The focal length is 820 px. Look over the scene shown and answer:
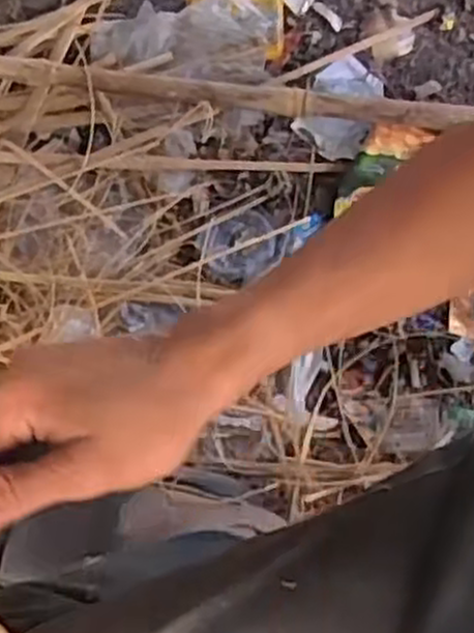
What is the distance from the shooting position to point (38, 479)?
365mm

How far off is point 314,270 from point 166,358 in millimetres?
90

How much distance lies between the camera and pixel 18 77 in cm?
94.5

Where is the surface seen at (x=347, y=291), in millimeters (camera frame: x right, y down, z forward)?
(57, -13, 420)

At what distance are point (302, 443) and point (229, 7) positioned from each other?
548 mm

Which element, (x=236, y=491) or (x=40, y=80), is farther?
(x=40, y=80)

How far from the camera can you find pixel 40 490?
0.365 meters

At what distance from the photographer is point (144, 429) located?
38.2cm

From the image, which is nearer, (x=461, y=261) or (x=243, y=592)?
(x=243, y=592)

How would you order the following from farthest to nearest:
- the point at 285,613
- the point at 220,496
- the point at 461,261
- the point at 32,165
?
the point at 32,165
the point at 220,496
the point at 461,261
the point at 285,613

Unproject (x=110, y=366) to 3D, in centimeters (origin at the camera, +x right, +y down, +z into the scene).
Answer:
(-5.7, 2.1, 38.1)

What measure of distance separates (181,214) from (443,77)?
14.65 inches

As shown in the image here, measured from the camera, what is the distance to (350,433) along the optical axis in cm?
86.6

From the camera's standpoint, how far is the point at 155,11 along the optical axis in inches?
39.69

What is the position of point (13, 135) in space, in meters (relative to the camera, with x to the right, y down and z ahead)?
(-0.256, -0.210, 0.941)

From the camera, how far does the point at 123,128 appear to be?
99.2 centimetres

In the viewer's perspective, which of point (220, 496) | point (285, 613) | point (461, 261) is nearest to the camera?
point (285, 613)

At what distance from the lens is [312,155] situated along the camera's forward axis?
0.960 m

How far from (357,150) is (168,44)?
279 mm

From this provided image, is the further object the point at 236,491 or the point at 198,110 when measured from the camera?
the point at 198,110

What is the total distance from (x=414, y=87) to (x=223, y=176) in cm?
26.8

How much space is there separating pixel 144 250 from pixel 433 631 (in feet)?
1.925

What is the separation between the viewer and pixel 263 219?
938 millimetres
